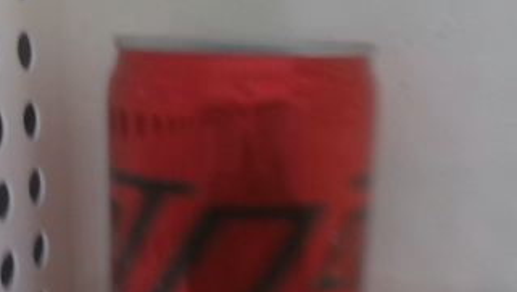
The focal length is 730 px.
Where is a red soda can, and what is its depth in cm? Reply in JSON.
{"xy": [242, 258], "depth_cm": 15.0}
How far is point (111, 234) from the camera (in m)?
0.162
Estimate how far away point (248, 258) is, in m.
0.151
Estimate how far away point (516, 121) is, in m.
0.191
